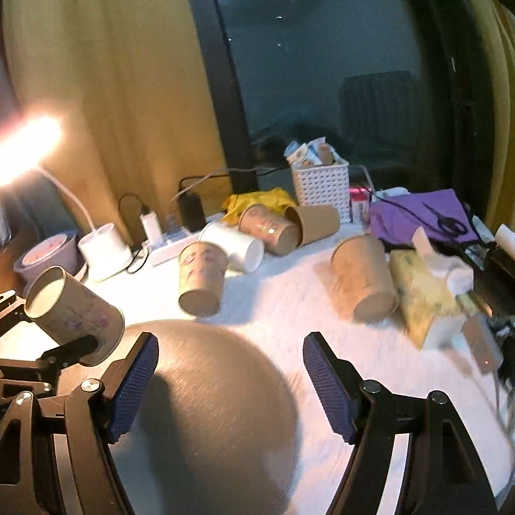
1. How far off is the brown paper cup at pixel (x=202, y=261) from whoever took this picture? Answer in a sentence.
In this image, the depth of the brown paper cup at pixel (x=202, y=261) is roughly 32.1 cm.
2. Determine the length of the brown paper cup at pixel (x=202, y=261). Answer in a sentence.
The real-world length of the brown paper cup at pixel (x=202, y=261) comes to approximately 9.9 cm.
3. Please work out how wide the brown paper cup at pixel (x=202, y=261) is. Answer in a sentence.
The breadth of the brown paper cup at pixel (x=202, y=261) is about 5.7 cm.
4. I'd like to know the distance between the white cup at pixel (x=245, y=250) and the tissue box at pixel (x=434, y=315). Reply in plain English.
Straight-line distance, the white cup at pixel (x=245, y=250) to the tissue box at pixel (x=434, y=315): 25.3 cm.
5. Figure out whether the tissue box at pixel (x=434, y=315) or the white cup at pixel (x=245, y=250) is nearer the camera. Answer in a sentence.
Comparing the white cup at pixel (x=245, y=250) and the tissue box at pixel (x=434, y=315), the smaller distance from the camera belongs to the tissue box.
